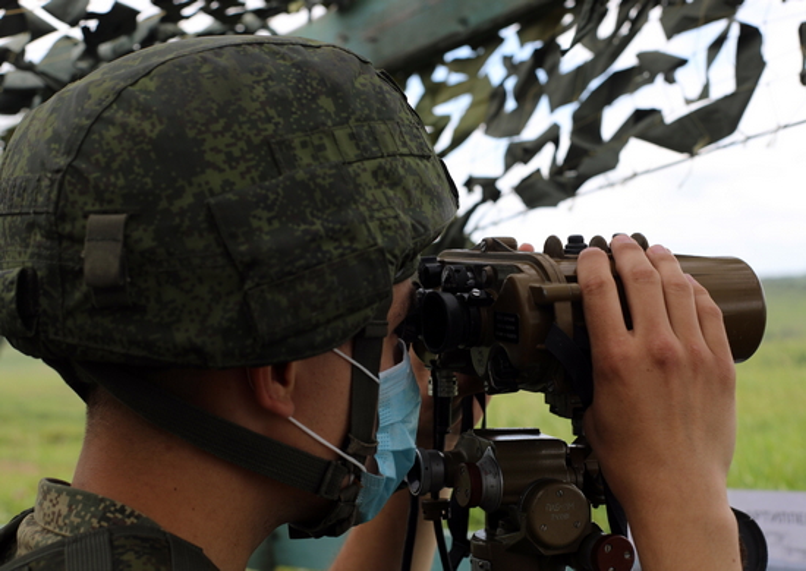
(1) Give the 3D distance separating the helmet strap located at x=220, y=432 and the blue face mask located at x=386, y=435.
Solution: approx. 138 millimeters
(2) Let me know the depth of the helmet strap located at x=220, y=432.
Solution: approx. 705 millimeters
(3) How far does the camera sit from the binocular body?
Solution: approx. 749 millimeters
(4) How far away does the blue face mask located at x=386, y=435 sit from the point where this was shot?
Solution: approx. 806 millimeters
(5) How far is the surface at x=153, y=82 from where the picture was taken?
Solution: approx. 695 millimeters
